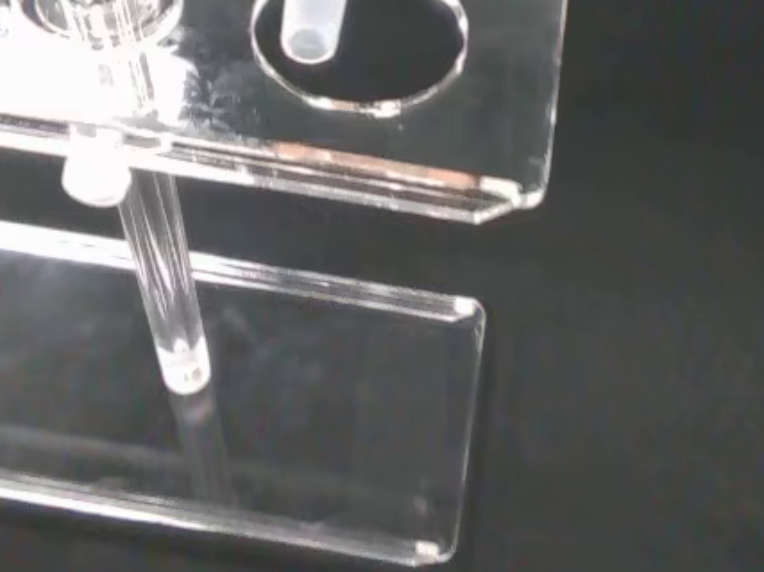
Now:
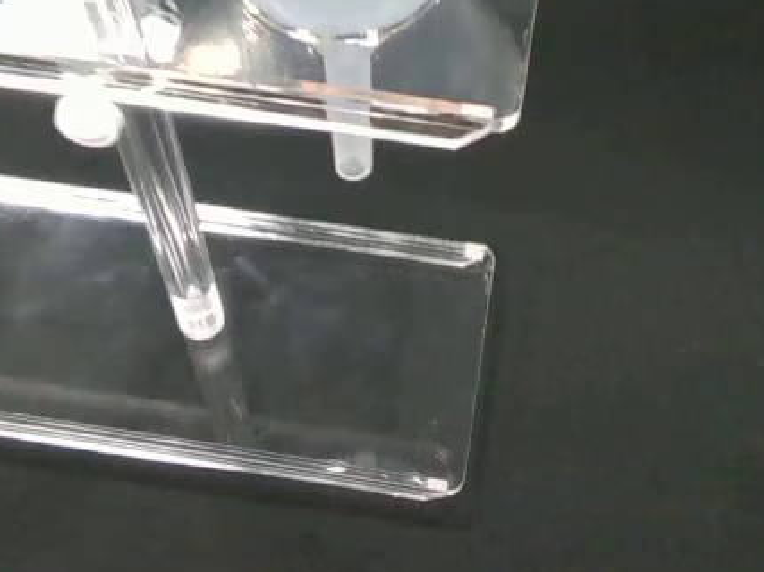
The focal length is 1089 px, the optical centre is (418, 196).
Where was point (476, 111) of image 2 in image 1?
[499, 186]
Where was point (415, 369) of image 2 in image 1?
[404, 427]
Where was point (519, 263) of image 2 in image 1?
[508, 315]
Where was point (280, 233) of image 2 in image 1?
[268, 283]
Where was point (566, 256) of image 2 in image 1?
[556, 313]
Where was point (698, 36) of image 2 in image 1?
[687, 94]
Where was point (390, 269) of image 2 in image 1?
[380, 322]
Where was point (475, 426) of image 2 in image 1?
[464, 487]
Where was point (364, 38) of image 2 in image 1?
[384, 108]
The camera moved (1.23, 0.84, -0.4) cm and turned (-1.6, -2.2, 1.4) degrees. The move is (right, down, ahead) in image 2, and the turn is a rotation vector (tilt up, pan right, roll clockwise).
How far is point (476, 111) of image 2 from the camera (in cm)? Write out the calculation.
In image 1: (499, 186)
Lens distortion: small
Corrected for the turn = (499, 186) rotated by (1.6, 2.2, -1.4) degrees = (541, 153)
Disparity in x = 541 - 476 = 65 px
Pixels from centre = 541 - 418 = 123 px
Depth = (focal length * move right - pixels from centre * move ahead) / disparity = (1089 * 1.23 - 123 * (-0.4)) / 65 = (1339.47 - (-49.2)) / 65 = 1388.67 / 65 = 21.4 cm
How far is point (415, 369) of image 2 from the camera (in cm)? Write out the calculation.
In image 1: (404, 427)
Lens distortion: small
Corrected for the turn = (404, 427) rotated by (1.6, 2.2, -1.4) degrees = (451, 395)
Disparity in x = 451 - 415 = 36 px
Pixels from centre = 451 - 418 = 33 px
Depth = (focal length * move right - pixels from centre * move ahead) / disparity = (1089 * 1.23 - 33 * (-0.4)) / 36 = (1339.47 - (-13.2)) / 36 = 1352.67 / 36 = 37.6 cm
